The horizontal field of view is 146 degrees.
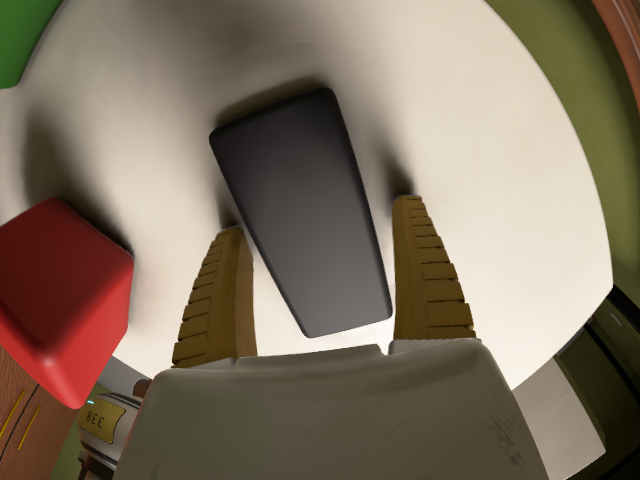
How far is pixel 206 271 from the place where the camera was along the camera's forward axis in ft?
0.38

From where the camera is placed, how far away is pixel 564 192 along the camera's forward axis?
15.5 centimetres

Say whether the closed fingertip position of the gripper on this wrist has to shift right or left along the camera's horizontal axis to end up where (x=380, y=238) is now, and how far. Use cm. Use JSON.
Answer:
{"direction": "right", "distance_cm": 4.4}

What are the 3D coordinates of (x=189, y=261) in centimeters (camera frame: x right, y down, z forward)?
(-10.5, 1.7, 18.3)

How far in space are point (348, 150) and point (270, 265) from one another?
3.55 inches

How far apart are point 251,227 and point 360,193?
71 millimetres

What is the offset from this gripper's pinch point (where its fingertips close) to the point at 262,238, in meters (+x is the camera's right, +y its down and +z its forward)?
(-0.036, 0.006, -0.010)

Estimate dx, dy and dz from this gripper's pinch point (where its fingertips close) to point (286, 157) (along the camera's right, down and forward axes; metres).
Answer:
(-0.018, -0.040, -0.033)

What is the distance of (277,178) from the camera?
14.0 centimetres

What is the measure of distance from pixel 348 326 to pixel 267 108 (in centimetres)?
16.8

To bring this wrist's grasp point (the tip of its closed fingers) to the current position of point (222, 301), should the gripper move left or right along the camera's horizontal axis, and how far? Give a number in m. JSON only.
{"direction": "left", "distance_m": 0.038}

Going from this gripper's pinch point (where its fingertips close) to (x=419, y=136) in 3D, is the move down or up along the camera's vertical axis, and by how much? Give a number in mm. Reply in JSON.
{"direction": "up", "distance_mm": 59}

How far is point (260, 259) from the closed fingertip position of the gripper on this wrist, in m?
0.05

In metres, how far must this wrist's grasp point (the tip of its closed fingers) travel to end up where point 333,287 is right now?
0.04

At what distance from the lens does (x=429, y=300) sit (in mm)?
70

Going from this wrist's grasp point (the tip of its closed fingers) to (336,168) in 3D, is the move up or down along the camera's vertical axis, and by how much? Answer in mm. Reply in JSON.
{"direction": "up", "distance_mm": 34}

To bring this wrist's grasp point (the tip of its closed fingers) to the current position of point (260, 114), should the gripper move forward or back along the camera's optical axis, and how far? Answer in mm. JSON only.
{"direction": "back", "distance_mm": 45}

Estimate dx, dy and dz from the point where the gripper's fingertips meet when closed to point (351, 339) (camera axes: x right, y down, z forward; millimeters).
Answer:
(30, 101, 56)

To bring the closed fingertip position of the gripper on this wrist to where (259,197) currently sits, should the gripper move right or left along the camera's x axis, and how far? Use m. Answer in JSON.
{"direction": "left", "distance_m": 0.036}

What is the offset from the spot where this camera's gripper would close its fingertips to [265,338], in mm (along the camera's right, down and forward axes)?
(-52, 101, 55)
